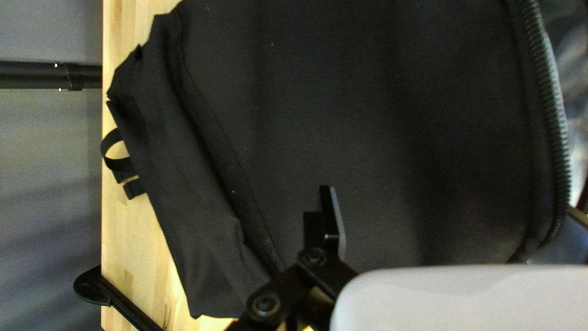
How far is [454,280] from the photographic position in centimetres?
7.6

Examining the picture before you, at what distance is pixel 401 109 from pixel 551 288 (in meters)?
0.134

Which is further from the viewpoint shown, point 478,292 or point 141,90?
point 141,90

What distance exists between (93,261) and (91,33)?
0.525m

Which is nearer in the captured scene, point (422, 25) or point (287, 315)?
point (287, 315)

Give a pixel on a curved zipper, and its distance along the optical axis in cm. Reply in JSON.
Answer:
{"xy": [554, 104], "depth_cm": 15.5}

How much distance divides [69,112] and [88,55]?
114mm

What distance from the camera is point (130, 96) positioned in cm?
32.0

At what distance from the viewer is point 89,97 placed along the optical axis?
0.625m

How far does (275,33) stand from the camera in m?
0.220

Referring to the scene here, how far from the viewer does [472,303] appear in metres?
0.070

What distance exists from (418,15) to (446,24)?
1.5 centimetres

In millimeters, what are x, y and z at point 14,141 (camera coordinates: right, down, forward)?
(-484, -53, 560)

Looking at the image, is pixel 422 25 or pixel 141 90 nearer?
pixel 422 25

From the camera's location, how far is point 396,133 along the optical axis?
0.641 ft

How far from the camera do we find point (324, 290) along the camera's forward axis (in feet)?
0.315

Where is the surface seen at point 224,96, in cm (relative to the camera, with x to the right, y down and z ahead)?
(-5.2, -5.7, 24.3)

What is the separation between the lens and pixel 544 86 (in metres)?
0.155
